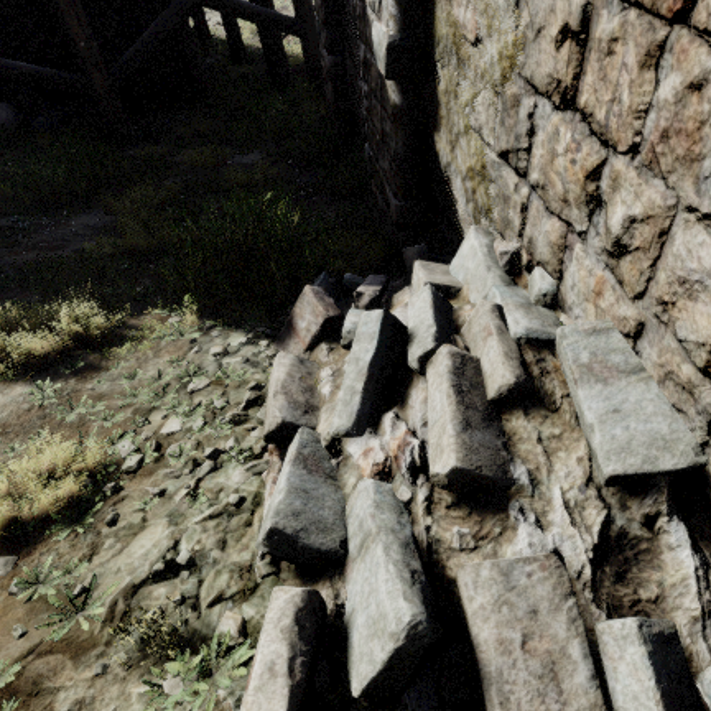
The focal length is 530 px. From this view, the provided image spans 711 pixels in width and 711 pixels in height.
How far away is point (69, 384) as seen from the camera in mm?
3693

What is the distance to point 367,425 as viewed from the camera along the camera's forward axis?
259 cm

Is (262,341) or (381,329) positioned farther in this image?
(262,341)

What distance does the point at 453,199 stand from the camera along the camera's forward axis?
4.05 m

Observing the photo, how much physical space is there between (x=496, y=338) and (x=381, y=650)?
1.46 metres

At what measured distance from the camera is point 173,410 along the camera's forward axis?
3.35 meters

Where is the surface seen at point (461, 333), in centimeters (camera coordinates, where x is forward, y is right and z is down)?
(289, 59, -12)

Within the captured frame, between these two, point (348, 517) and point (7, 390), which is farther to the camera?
point (7, 390)

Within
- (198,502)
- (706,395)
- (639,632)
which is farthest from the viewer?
(198,502)

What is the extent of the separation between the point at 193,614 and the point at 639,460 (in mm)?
1850

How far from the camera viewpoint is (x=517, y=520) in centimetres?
204

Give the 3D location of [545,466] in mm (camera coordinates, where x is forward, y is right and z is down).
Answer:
(2148, 786, 461)

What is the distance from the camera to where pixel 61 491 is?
2634 millimetres

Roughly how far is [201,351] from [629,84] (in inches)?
123

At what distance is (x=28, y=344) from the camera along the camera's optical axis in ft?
12.4

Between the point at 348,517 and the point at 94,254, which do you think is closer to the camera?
the point at 348,517

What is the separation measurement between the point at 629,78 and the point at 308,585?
2302mm

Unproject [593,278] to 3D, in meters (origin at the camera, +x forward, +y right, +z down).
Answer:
(2.40, 1.10, -0.35)

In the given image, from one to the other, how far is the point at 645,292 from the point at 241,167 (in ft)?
28.3

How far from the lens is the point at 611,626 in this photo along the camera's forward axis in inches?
67.7

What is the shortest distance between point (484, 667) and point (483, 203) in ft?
8.94

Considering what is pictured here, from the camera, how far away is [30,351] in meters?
3.96

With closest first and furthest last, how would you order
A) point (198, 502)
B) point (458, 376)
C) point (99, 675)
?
1. point (99, 675)
2. point (458, 376)
3. point (198, 502)
